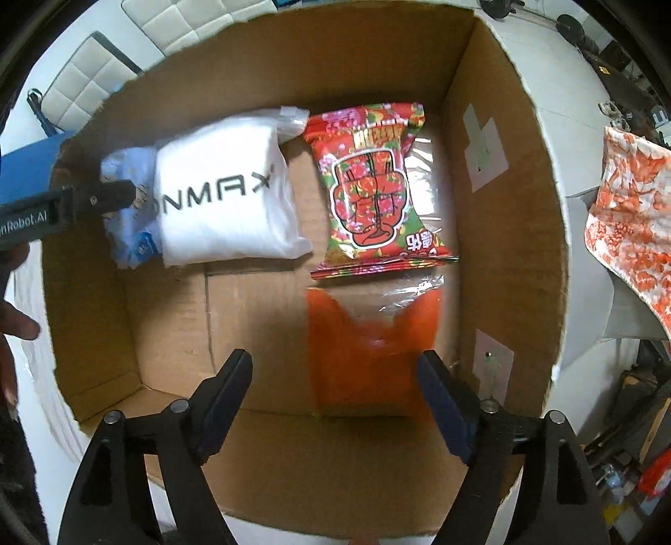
The nearer to the camera, of the point at (x=224, y=268) and the point at (x=426, y=164), is the point at (x=426, y=164).
Comparing how far the point at (x=134, y=406) and the point at (x=187, y=160) are from the camera, the nearer is the point at (x=187, y=160).
The scene depth at the point at (x=125, y=229) is 14.9cm.
